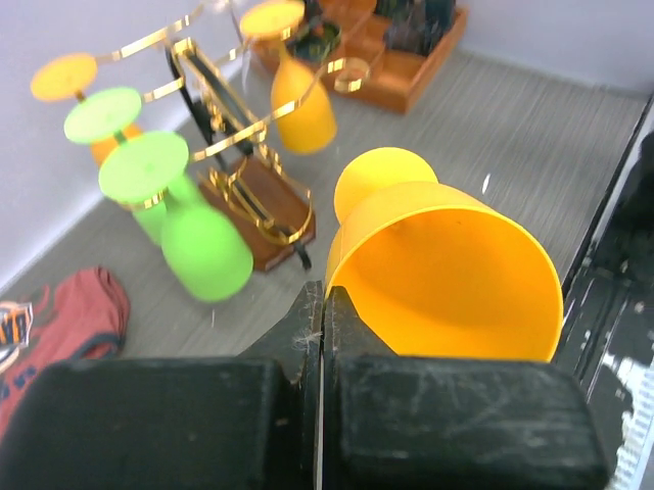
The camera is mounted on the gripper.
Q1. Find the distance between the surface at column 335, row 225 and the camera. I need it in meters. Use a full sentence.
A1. Relative to the camera, the surface at column 335, row 225 sits at a depth of 0.606 meters.

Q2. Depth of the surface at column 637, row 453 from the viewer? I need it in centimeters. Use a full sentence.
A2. Relative to the camera, the surface at column 637, row 453 sits at a depth of 41.4 centimeters.

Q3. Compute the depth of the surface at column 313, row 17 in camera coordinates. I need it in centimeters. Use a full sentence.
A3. From the viewpoint of this photo, the surface at column 313, row 17 is 77.9 centimeters away.

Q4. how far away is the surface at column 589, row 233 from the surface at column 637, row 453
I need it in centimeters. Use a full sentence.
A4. The surface at column 637, row 453 and the surface at column 589, row 233 sit about 27.0 centimeters from each other.

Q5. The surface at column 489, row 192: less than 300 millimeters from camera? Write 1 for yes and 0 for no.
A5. 0

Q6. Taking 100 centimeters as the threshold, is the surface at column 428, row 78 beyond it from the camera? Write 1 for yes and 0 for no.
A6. 0

